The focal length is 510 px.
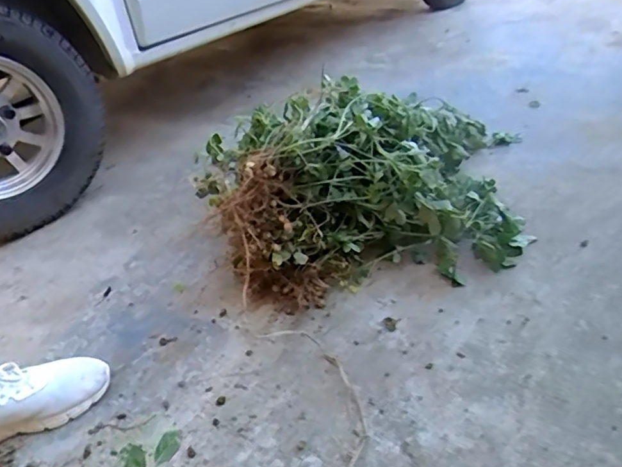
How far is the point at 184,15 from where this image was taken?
4.996 feet

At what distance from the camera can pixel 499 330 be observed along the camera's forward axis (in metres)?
0.705

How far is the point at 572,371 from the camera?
0.641 m

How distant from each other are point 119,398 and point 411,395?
15.78 inches

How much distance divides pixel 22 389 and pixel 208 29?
89.5 centimetres

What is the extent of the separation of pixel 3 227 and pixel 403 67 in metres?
1.092

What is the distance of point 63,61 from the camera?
97.5 cm

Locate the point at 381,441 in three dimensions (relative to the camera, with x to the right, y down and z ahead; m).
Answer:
(0.084, 0.248, 0.604)

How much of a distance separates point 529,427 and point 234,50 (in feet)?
5.398

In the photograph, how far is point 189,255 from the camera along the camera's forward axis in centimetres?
94.7

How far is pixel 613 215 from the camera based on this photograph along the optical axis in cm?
84.3

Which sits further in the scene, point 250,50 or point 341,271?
point 250,50

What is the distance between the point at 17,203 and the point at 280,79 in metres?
0.883

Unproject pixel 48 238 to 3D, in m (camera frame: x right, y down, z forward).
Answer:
(-0.543, 0.010, 1.056)

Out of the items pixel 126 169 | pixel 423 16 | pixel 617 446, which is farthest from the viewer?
pixel 423 16

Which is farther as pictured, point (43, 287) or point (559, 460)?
point (43, 287)

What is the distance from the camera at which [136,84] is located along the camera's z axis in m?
1.648

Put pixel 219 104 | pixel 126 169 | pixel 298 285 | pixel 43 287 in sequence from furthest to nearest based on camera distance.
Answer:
pixel 219 104
pixel 126 169
pixel 43 287
pixel 298 285

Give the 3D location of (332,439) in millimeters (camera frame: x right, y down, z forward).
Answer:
(27, 249, 617)

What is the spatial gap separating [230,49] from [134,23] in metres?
0.810

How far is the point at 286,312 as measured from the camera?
801 mm

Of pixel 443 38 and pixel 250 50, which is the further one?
pixel 250 50

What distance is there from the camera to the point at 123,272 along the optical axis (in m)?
0.944
